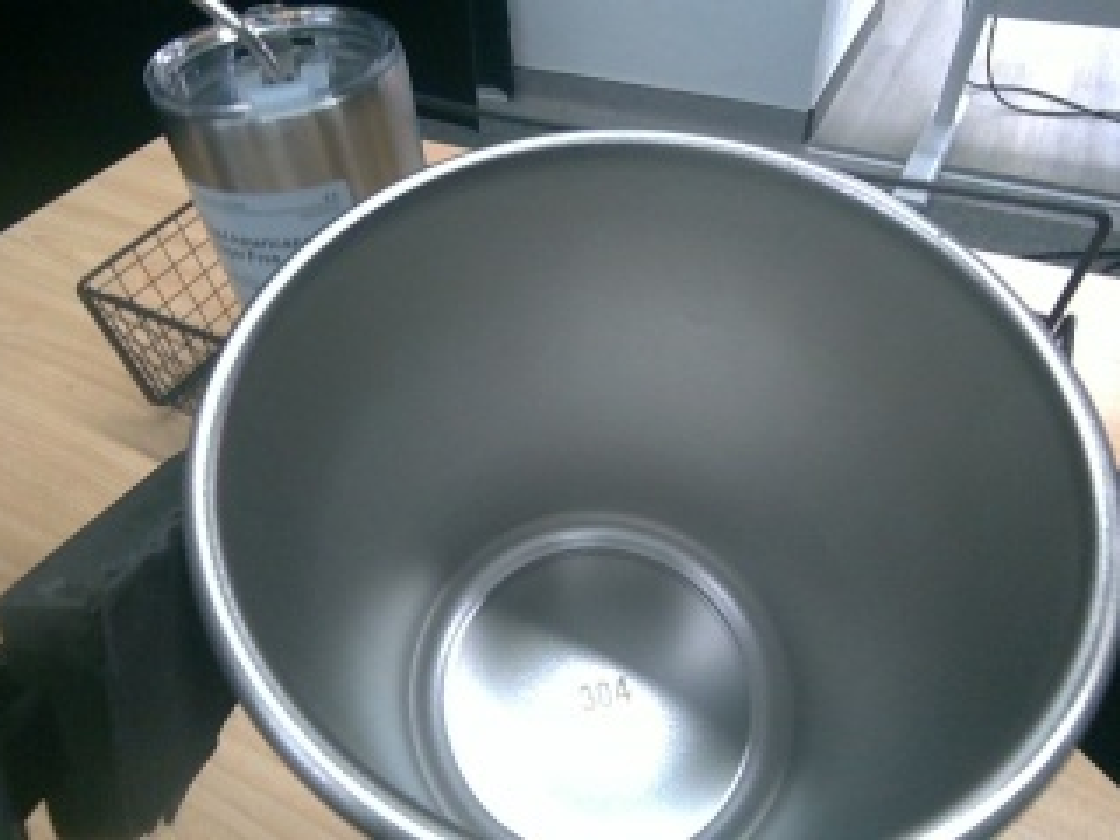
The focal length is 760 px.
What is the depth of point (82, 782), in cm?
6.2
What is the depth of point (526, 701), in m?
0.104
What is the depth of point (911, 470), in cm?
8.6
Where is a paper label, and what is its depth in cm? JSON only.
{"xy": [260, 222], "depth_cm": 25.8}
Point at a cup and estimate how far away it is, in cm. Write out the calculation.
Pixel: (292, 145)
Endpoints: (189, 180), (411, 85)
Span in the image = sqrt((411 - 189)^2 + (180 - 85)^2) = 241 px
Physical span ≈ 8.2 cm
Depth = focal length * physical span / span in the image = 760 * 8.2 / 241 = 25.9 cm
